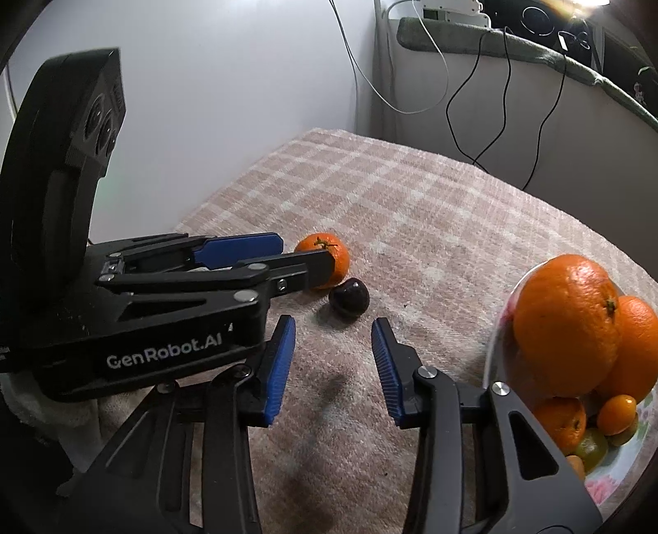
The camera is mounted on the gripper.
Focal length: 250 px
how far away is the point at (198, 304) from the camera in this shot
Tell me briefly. 2.5 inches or so.
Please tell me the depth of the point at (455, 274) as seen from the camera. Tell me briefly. Close to 6.5 inches.
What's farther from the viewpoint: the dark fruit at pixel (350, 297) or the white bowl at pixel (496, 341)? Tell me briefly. The dark fruit.
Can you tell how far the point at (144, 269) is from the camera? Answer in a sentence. I'd estimate 4.2 inches.
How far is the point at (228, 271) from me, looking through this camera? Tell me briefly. 3.5 inches or so.
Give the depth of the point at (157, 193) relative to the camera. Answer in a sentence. Its depth is about 9.2 inches.
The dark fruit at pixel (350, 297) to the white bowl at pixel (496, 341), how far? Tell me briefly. 3.4 inches
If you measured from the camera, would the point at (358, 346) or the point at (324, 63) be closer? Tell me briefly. Closer: the point at (358, 346)
